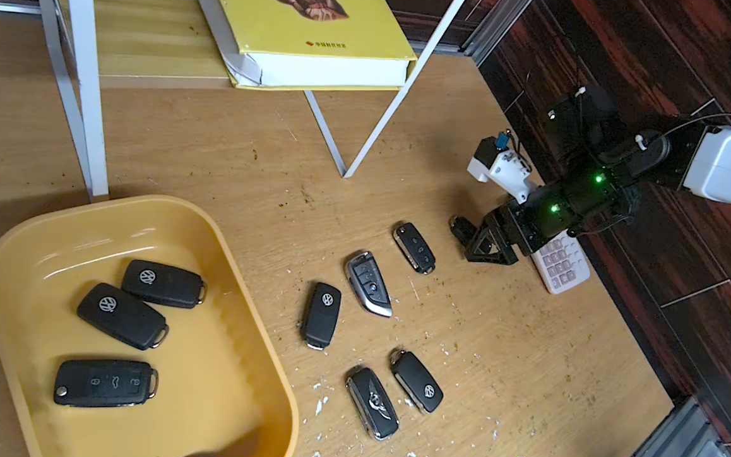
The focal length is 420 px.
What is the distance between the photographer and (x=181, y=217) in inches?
15.42

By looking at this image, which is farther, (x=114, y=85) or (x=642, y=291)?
(x=642, y=291)

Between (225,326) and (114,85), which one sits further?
(225,326)

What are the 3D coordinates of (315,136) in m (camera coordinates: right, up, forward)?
(-0.067, 0.116, 0.592)

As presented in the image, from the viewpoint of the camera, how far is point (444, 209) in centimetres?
64.7

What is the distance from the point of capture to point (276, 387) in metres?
0.354

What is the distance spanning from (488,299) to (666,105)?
1.335 feet

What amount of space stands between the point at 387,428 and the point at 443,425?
85 millimetres

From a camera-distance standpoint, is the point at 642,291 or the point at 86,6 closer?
the point at 86,6

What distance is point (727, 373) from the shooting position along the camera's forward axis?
64.6 cm

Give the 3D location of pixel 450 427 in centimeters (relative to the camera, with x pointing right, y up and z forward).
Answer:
(9.7, -21.4, 47.4)

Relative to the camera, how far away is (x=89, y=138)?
327 mm

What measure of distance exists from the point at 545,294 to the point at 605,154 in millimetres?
293

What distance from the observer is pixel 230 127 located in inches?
20.93

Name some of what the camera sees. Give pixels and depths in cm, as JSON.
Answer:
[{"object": "storage box", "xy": [208, 394], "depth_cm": 37.4}]

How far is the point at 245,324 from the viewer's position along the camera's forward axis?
1.223 feet

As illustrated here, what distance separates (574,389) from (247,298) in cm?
48.5

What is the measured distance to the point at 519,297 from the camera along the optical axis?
2.070ft
